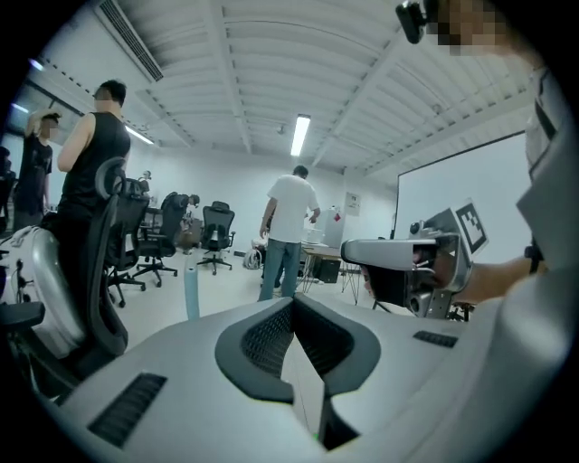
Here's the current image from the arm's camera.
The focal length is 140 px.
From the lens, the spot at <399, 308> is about 164 centimeters away.
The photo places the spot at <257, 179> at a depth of 327 centimeters.
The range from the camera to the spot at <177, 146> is 287 centimeters.
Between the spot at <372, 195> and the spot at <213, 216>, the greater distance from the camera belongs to the spot at <372, 195>.
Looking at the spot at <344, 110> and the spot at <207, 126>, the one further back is the spot at <207, 126>.
